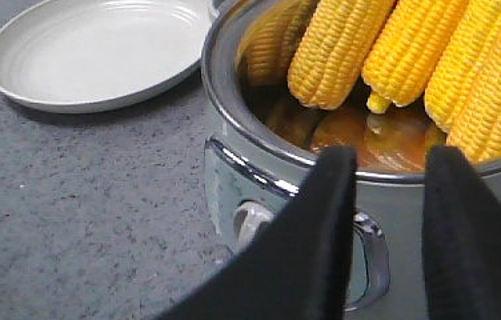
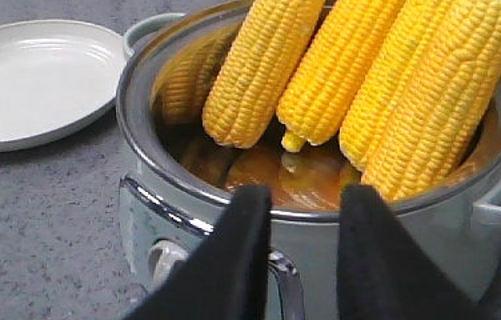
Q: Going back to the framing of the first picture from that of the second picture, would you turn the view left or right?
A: left
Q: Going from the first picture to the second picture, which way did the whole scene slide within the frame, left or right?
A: left
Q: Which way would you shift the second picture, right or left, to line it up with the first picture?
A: right
